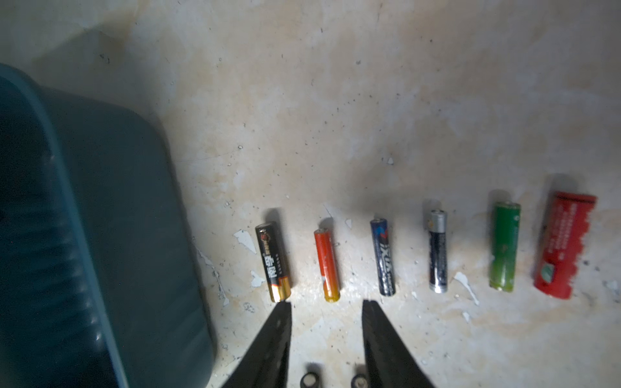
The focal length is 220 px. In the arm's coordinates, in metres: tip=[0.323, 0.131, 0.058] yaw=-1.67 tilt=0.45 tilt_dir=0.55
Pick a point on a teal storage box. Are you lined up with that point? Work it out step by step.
Teal storage box: pixel (104, 317)
Going straight down, the gripper lands at: (345, 265)
Error right in the picture ≈ -0.109 m
Error up in the picture ≈ -0.010 m
Picture right, in the arm's axes = (cos(yaw), sin(yaw)) = (cos(-1.67), sin(-1.67)) = (-0.099, -0.995)
Picture up, in the arm's axes = (-sin(yaw), cos(yaw)) = (0.995, -0.099)
Move = error right * picture right + error up * picture up = -0.109 * (-0.099, -0.995) + (-0.010) * (0.995, -0.099) = (0.001, 0.109) m
New position = tip + move = (0.323, 0.131) + (0.001, 0.109) = (0.324, 0.240) m
Distance to move = sqrt(0.001^2 + 0.109^2) = 0.109 m
Lined up (within 0.02 m)? 0.109 >= 0.02, so no
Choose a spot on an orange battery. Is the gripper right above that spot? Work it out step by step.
Orange battery: pixel (322, 233)
Going straight down, the gripper lands at: (345, 265)
Error right in the picture ≈ -0.014 m
Error up in the picture ≈ 0.022 m
Picture right, in the arm's axes = (cos(yaw), sin(yaw)) = (cos(-1.67), sin(-1.67)) = (-0.099, -0.995)
Picture up, in the arm's axes = (-sin(yaw), cos(yaw)) = (0.995, -0.099)
Move = error right * picture right + error up * picture up = -0.014 * (-0.099, -0.995) + 0.022 * (0.995, -0.099) = (0.023, 0.012) m
New position = tip + move = (0.323, 0.131) + (0.023, 0.012) = (0.346, 0.143) m
Distance to move = sqrt(0.023^2 + 0.012^2) = 0.026 m
Lined up (within 0.02 m)? 0.026 >= 0.02, so no
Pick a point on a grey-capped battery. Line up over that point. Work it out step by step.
Grey-capped battery: pixel (436, 225)
Going straight down, the gripper lands at: (345, 265)
Error right in the picture ≈ 0.049 m
Error up in the picture ≈ 0.031 m
Picture right, in the arm's axes = (cos(yaw), sin(yaw)) = (cos(-1.67), sin(-1.67)) = (-0.099, -0.995)
Picture up, in the arm's axes = (-sin(yaw), cos(yaw)) = (0.995, -0.099)
Move = error right * picture right + error up * picture up = 0.049 * (-0.099, -0.995) + 0.031 * (0.995, -0.099) = (0.026, -0.052) m
New position = tip + move = (0.323, 0.131) + (0.026, -0.052) = (0.349, 0.079) m
Distance to move = sqrt(0.026^2 + (-0.052)^2) = 0.058 m
Lined up already (within 0.02 m)? 0.058 >= 0.02, so no
